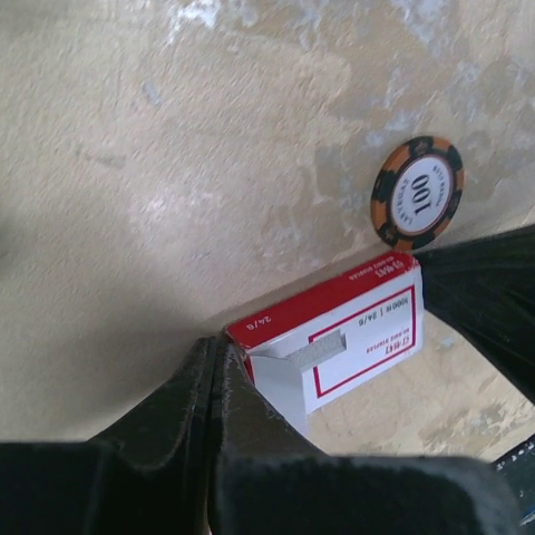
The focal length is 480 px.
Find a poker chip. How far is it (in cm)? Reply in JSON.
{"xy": [420, 181], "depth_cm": 16.1}
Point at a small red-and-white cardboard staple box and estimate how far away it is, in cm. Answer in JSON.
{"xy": [334, 334], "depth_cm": 15.4}
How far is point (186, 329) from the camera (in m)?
0.14
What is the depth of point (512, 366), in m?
0.15
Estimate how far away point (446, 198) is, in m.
0.17
